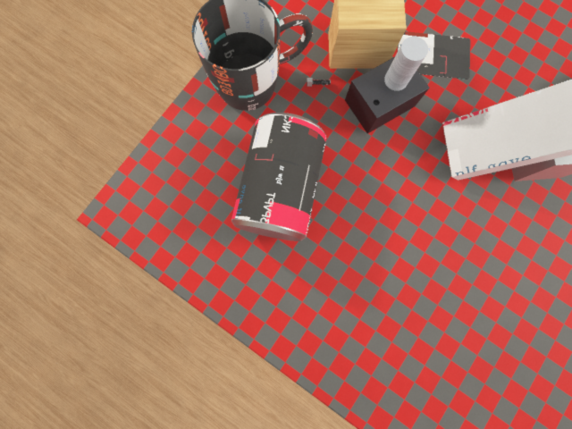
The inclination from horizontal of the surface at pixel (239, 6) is 90 degrees.
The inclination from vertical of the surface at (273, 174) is 83 degrees.
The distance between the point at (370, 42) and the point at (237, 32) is 141 millimeters.
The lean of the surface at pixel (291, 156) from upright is 77 degrees.
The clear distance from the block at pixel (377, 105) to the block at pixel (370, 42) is 9 millimeters.
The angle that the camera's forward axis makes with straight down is 10 degrees.
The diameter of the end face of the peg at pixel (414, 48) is 24 millimeters.
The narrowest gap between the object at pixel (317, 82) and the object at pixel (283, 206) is 69 millimeters.
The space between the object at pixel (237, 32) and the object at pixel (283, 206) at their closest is 29 millimeters.
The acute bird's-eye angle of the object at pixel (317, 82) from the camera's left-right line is 1 degree.
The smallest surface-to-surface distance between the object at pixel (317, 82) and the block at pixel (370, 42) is 17 millimeters.
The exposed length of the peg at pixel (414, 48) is 50 millimeters.
